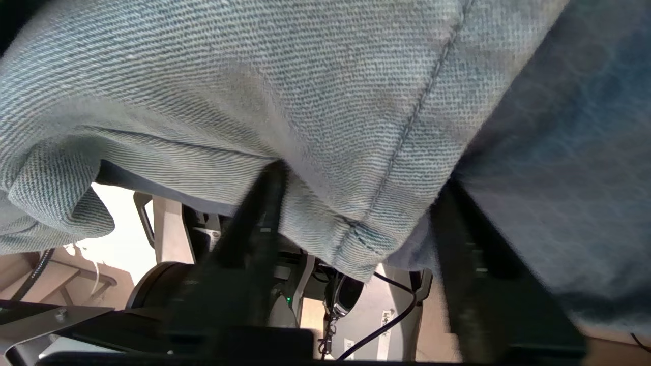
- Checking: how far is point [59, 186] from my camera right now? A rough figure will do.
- I'd say 5 inches.
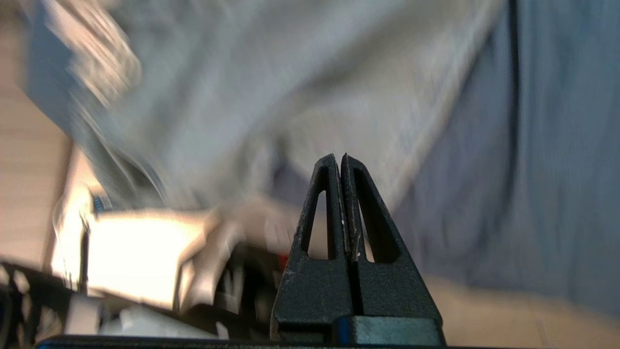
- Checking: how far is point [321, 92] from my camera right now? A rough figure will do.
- I'd say 12 inches.
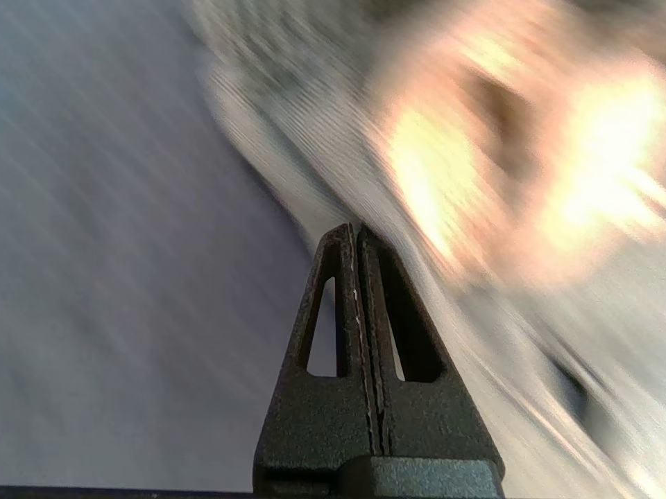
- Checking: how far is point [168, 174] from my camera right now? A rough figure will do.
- I'd say 5 inches.
